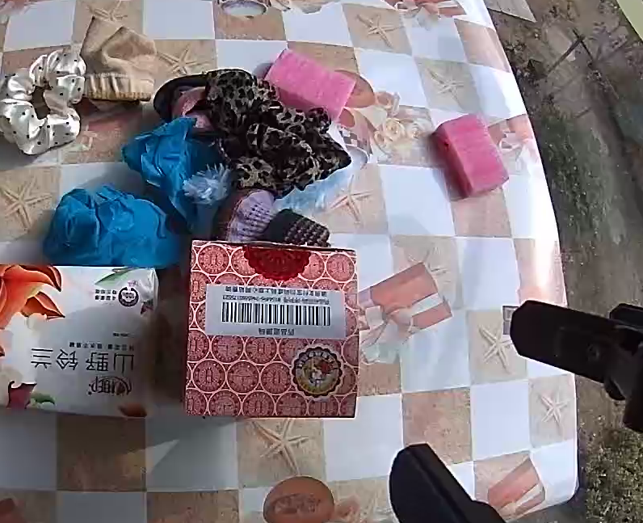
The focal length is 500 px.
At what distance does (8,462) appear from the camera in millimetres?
285

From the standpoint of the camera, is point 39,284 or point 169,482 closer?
point 39,284

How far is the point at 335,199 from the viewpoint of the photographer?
412 millimetres

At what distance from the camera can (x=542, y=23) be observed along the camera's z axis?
1707mm

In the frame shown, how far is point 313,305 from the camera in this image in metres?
0.22

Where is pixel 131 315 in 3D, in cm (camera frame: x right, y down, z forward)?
(-11.4, 3.2, 28.2)

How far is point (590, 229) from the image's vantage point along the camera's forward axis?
147.1cm

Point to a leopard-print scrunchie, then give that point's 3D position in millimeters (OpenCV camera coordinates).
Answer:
(274, 137), at (-29, -84, 329)

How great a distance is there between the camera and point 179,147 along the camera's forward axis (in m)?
0.33

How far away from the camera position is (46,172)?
350mm

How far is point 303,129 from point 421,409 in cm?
23.3

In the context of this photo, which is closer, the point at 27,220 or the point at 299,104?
the point at 27,220

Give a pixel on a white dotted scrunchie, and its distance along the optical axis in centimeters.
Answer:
(41, 102), 35.0 centimeters

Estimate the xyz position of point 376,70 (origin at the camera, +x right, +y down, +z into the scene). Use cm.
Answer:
(6.2, -18.4, 46.2)

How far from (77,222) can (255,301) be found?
0.14m

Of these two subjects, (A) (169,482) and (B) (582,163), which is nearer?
(A) (169,482)

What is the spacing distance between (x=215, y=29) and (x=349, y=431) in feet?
1.22

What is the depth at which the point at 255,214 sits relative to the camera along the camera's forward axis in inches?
12.36

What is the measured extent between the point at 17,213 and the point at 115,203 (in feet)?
0.41
